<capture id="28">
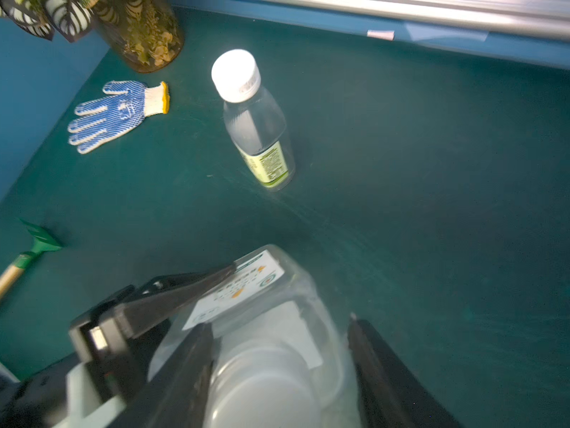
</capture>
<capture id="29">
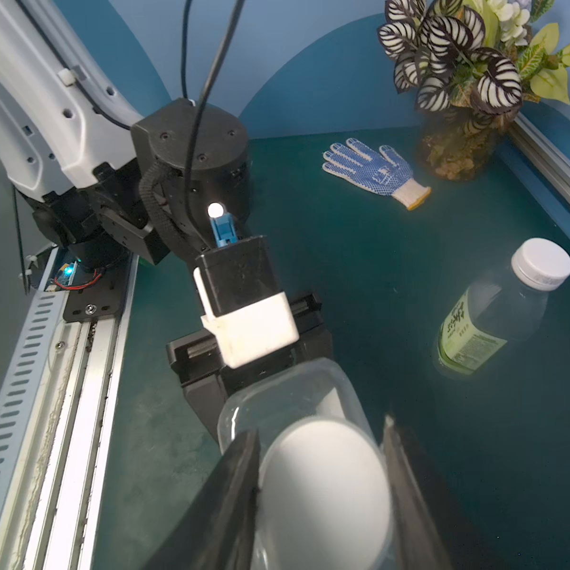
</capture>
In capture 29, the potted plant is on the right.
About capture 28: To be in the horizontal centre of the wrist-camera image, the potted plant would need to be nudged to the right.
